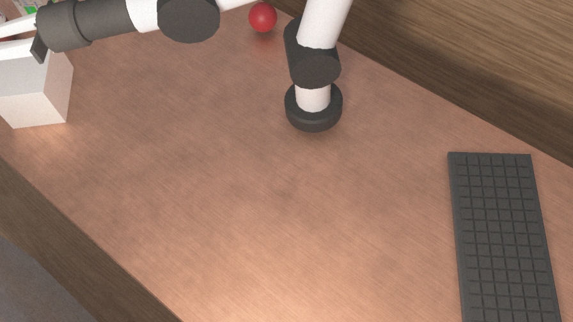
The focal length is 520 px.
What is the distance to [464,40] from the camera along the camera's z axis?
1184 mm

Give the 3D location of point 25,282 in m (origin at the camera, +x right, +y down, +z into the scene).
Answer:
(-0.592, 0.276, 1.169)

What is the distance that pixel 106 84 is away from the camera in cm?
98.2

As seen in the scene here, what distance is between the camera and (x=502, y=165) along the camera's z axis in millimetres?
821

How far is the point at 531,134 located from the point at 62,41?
1.073 metres

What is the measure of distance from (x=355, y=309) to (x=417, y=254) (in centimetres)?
12.7

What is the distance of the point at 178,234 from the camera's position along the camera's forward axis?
2.675ft

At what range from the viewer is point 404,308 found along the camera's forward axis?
0.734 m

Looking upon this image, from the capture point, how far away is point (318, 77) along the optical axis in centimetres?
77.7

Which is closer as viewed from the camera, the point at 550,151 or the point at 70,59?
the point at 70,59

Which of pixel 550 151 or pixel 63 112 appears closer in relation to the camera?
pixel 63 112

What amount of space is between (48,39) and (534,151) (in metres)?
0.749

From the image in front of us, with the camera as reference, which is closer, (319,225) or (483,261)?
(483,261)

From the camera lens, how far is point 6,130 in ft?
3.093

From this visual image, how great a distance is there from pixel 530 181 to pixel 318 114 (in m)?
0.350

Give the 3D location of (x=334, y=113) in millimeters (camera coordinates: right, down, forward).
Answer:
(80, -80, 871)

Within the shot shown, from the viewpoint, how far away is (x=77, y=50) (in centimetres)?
103.2
